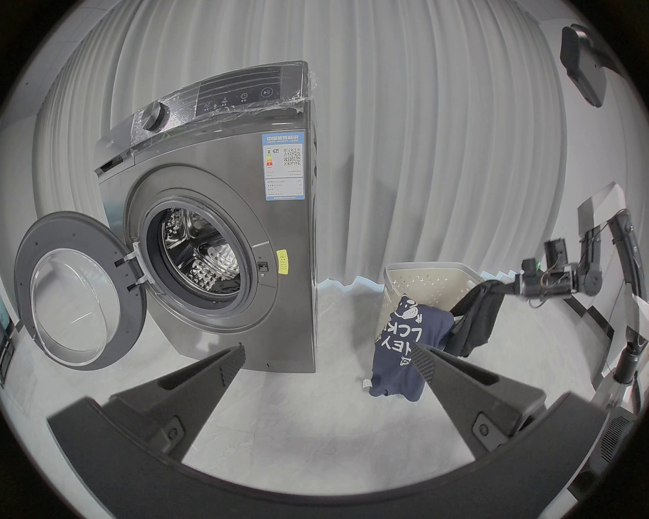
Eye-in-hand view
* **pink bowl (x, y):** can't see any pink bowl
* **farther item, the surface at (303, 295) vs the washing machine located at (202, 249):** the washing machine located at (202, 249)
